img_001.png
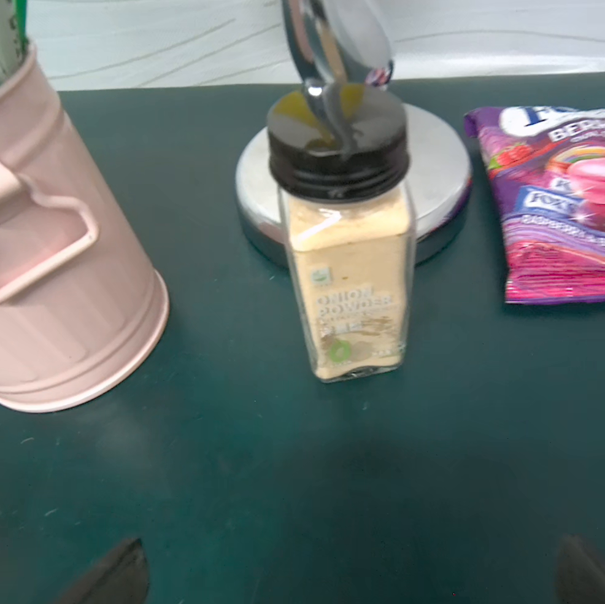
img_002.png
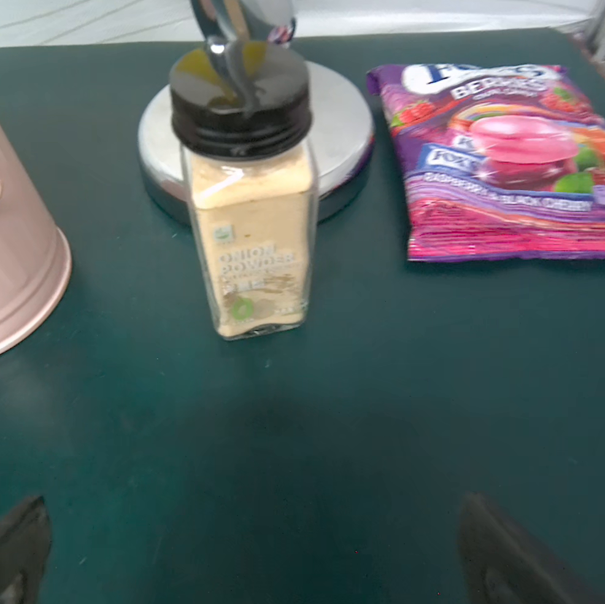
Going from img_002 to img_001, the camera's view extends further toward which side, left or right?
left
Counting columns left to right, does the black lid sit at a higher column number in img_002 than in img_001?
no
